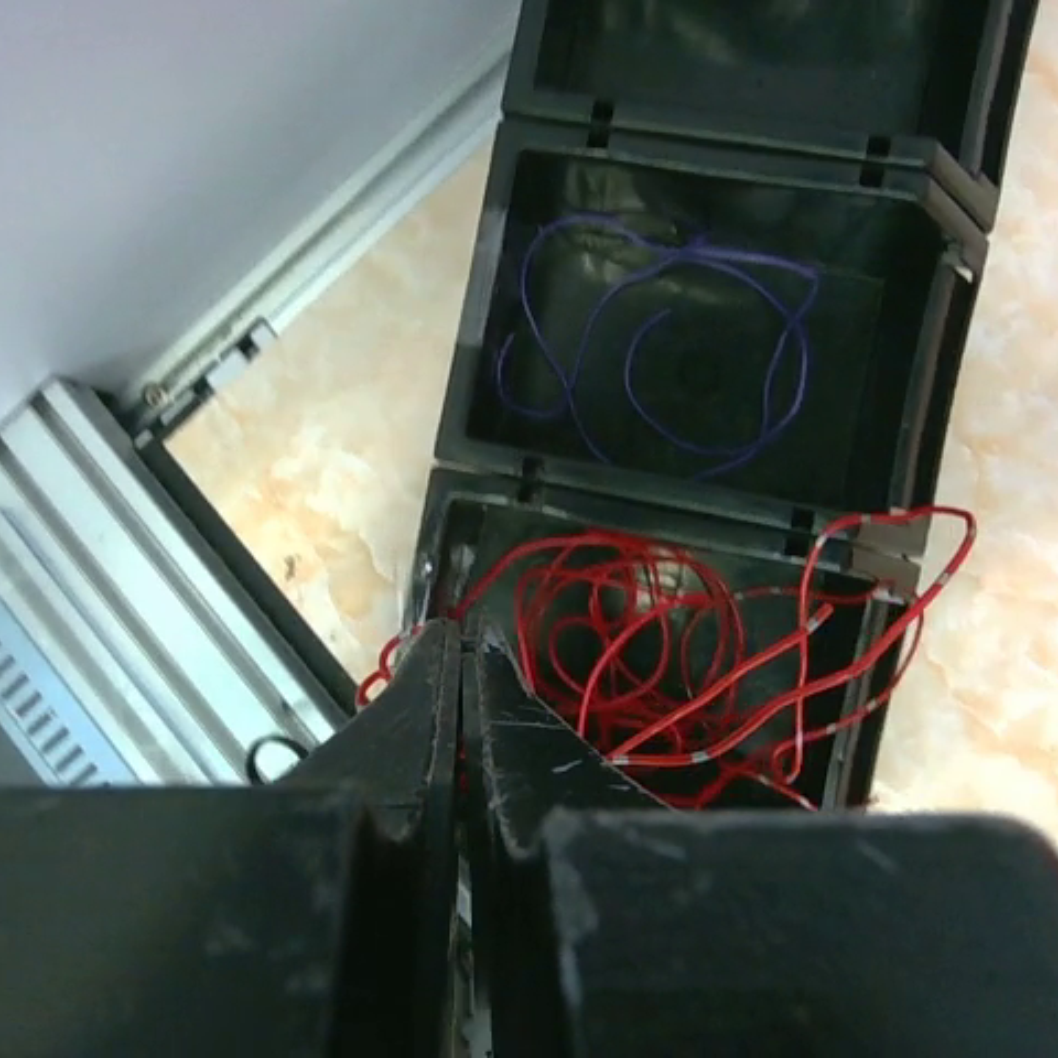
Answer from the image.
Q1. Estimate the black box seen at (895, 252)'s real width, not how big it looks in the image. No need to be exact.
A1. Roughly 12 cm.

